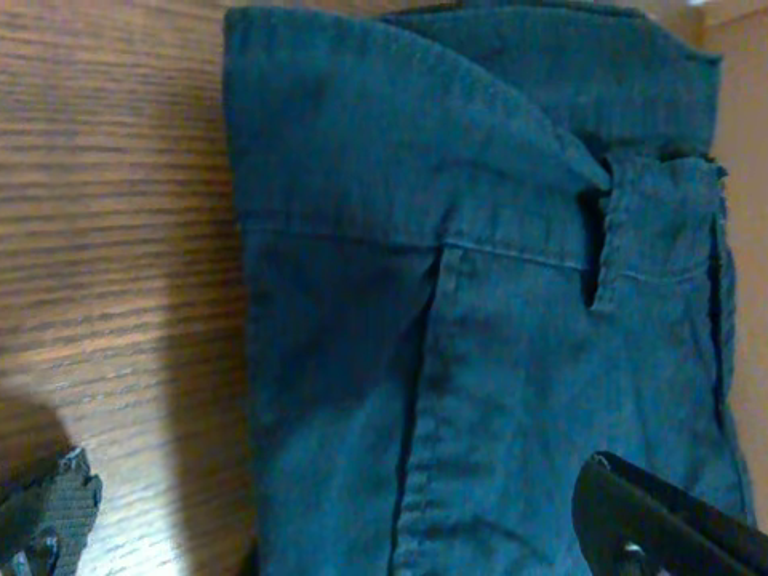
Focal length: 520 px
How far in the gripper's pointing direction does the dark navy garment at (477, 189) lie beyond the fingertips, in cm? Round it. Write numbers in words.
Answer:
five centimetres
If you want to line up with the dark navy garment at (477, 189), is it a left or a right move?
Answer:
right
